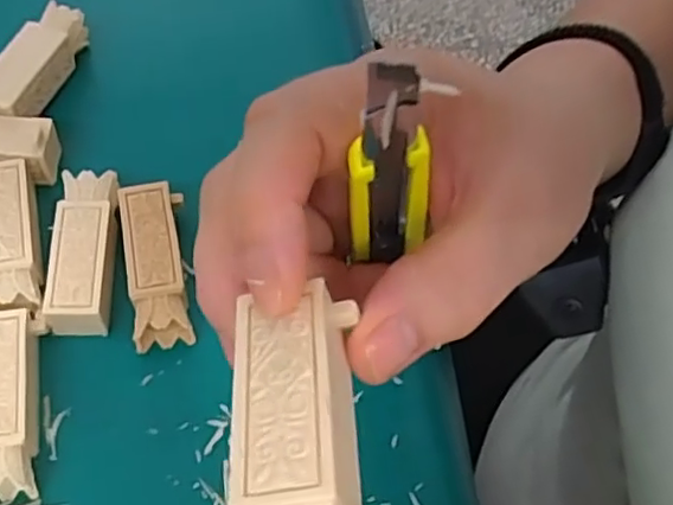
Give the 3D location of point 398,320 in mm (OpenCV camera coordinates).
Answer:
(13, 15, 156)

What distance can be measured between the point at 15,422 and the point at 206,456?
6.3 centimetres

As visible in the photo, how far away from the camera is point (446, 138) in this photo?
0.17 m

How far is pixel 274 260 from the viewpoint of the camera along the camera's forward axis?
0.14 meters

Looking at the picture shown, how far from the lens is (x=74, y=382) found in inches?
9.90

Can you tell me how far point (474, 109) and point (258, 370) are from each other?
0.08m

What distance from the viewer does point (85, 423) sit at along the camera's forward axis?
0.25 m

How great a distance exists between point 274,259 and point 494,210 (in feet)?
0.18

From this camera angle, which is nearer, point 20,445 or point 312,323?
point 312,323

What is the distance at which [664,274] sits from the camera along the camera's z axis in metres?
0.23

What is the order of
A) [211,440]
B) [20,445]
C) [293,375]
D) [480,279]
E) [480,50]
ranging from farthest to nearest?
[480,50] → [211,440] → [20,445] → [480,279] → [293,375]

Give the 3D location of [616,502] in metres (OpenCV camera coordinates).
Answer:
(0.113, 0.100, 0.296)

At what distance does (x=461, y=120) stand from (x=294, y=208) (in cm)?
5.2

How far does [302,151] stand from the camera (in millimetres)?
145

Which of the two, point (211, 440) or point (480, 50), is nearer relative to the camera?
point (211, 440)

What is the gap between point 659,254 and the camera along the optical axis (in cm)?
23.0

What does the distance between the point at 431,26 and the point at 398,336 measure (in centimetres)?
129.7

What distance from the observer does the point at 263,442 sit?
12.9 centimetres

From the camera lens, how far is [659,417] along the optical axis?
214 millimetres

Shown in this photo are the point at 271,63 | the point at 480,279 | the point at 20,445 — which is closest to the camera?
the point at 480,279

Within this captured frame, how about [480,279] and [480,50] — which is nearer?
[480,279]

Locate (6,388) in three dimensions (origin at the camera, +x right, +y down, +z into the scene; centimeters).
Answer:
(-10.8, 4.4, 22.9)

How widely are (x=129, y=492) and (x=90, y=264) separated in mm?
80
